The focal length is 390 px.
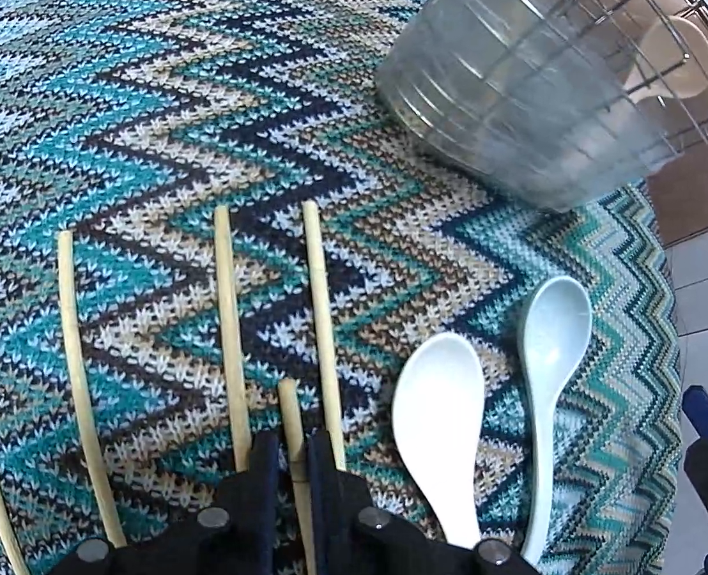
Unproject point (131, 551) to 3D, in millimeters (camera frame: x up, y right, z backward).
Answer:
(-53, -44, -57)

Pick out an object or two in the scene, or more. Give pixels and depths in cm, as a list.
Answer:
- white spoon [438,414]: 13.1 cm
- light blue spoon [553,344]: 16.5 cm
- zigzag-patterned cloth [172,101]: 13.8 cm

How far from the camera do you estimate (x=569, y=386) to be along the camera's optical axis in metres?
0.182

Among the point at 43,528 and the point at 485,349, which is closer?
the point at 43,528

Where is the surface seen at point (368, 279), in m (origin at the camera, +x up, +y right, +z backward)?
(0.003, 0.005, -0.147)

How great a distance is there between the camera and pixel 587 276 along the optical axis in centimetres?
21.7

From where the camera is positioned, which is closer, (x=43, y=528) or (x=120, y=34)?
(x=43, y=528)

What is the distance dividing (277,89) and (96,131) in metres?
0.080

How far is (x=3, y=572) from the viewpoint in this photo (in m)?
0.063

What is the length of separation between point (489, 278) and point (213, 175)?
0.126m

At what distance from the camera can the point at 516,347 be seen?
17.2 cm

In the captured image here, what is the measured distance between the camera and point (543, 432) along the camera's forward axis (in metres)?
0.156

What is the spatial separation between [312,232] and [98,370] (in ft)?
0.288

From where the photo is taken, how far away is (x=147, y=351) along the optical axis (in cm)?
10.9

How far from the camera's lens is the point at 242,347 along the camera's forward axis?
12.1 centimetres

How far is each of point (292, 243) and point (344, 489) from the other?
0.282 feet

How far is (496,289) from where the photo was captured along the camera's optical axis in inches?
6.91

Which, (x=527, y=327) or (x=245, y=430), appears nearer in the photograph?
(x=245, y=430)
